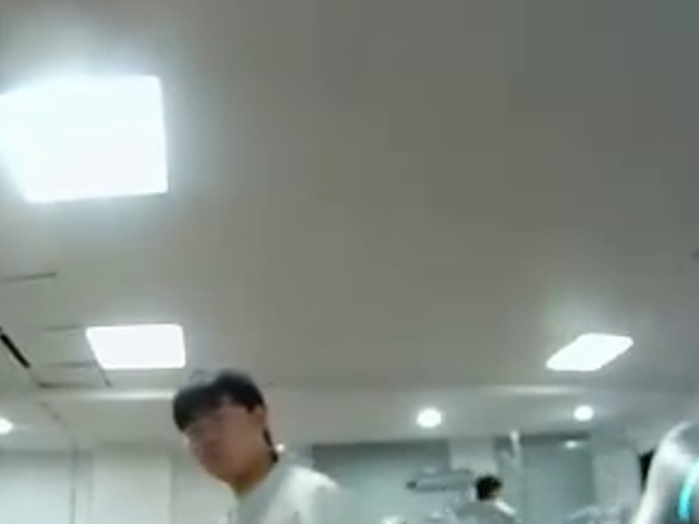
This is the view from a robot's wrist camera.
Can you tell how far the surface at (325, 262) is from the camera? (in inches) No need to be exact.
About 106in.
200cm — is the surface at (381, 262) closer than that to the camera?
No
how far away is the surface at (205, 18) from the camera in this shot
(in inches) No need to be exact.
Estimated at 57in.
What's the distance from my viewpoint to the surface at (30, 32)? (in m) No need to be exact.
1.28m, roughly.
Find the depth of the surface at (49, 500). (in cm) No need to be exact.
Approximately 412cm.
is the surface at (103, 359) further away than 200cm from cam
Yes
